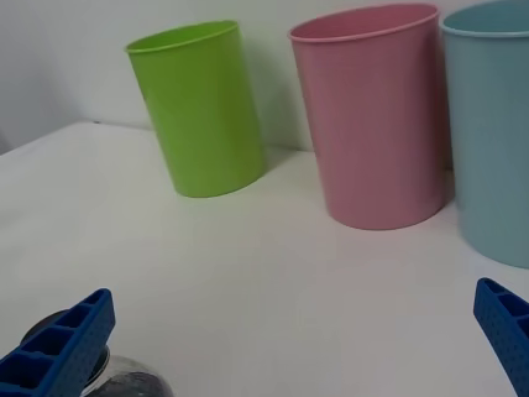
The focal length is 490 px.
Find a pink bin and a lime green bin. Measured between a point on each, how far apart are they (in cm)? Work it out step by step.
Pink bin: at (371, 98), depth ≈ 48.1 cm
Lime green bin: at (198, 98), depth ≈ 64.0 cm
Difference in the image plane ≈ 20.2 cm
Depth difference = 64.0 - 48.1 = 15.9 cm
Distance = sqrt(difference in the image plane^2 + depth difference^2) = sqrt(20.2^2 + 15.9^2) = 25.7 cm
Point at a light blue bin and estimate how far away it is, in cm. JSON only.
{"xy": [522, 92], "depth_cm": 37.8}
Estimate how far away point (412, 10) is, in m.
0.56
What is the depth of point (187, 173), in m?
0.70
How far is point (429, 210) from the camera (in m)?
0.55
